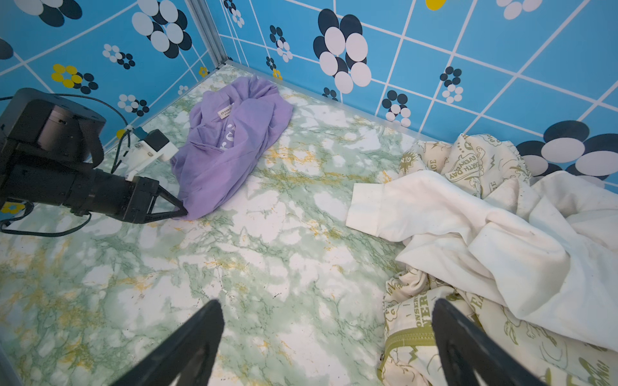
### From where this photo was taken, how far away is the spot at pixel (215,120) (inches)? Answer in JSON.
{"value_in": 20.1}

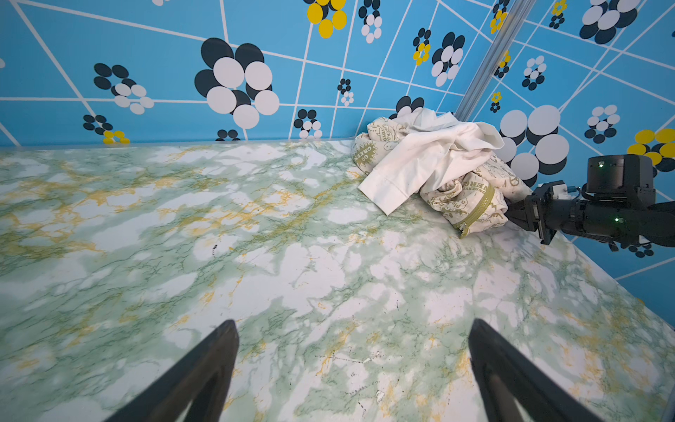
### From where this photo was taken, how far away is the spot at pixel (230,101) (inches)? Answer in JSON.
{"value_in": 20.5}

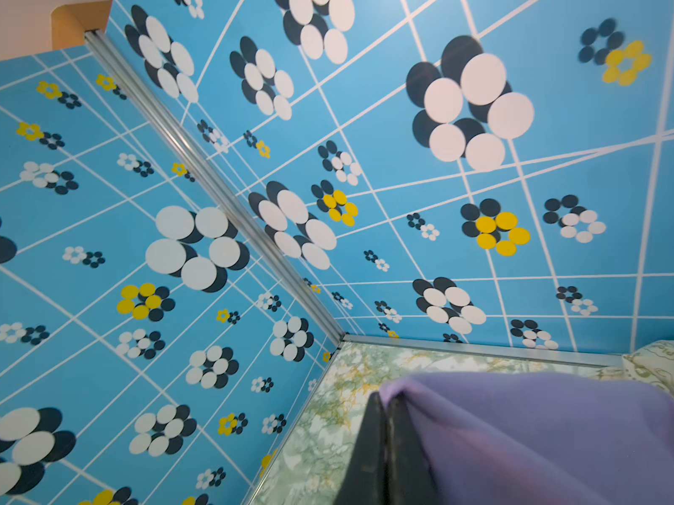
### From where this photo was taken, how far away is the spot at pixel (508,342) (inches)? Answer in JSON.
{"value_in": 23.0}

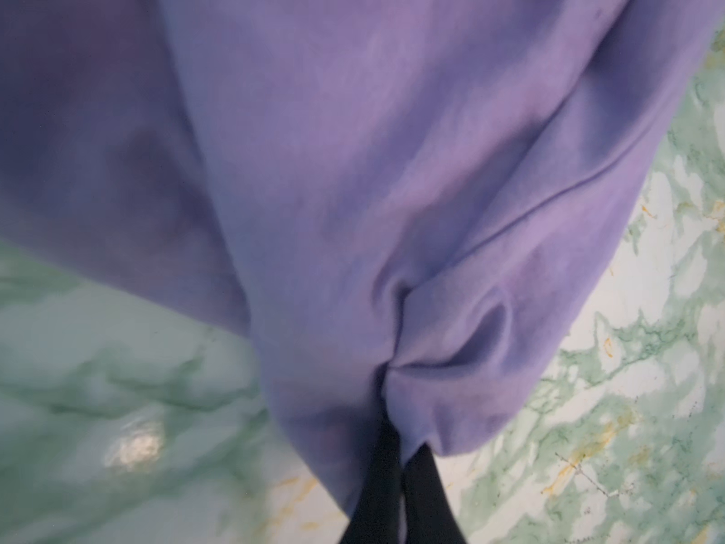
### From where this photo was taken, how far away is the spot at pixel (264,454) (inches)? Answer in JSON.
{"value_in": 4.0}

